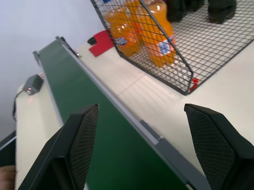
Comparing pixel x=112, y=27 and the counter located at x=151, y=95, the smaller distance from the camera belongs to the counter located at x=151, y=95.
In this image, the depth of pixel x=144, y=90 is roughly 337 millimeters.
Along the camera's viewing axis, pixel x=22, y=124 is 448 millimeters out.
